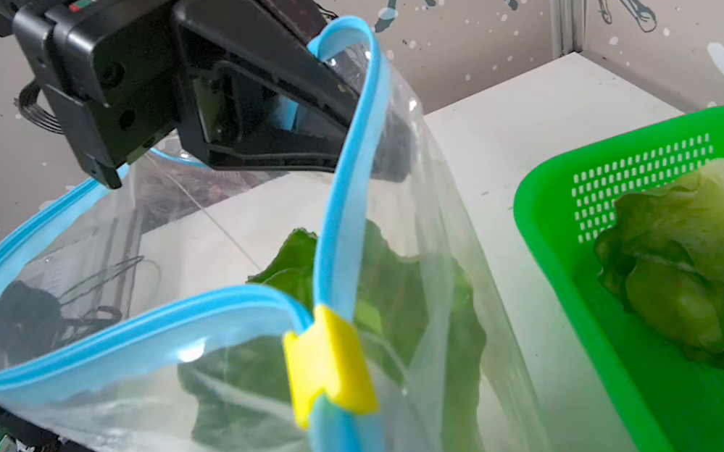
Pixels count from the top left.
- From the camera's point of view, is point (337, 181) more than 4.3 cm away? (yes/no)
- yes
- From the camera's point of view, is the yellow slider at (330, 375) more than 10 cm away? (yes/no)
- no
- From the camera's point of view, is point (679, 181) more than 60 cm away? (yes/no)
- no
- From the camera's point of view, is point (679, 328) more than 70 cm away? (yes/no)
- no
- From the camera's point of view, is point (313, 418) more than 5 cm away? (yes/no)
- yes
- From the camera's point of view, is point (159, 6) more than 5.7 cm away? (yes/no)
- yes
